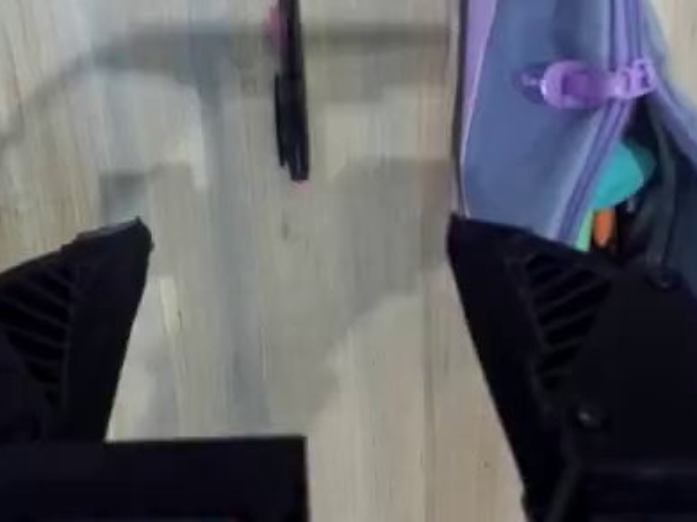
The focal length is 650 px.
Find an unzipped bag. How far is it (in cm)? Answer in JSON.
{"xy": [555, 95], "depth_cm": 26.6}
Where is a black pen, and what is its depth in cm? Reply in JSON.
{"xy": [287, 50], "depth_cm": 32.6}
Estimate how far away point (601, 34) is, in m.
0.253
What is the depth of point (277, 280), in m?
0.363
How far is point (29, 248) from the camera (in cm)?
34.8
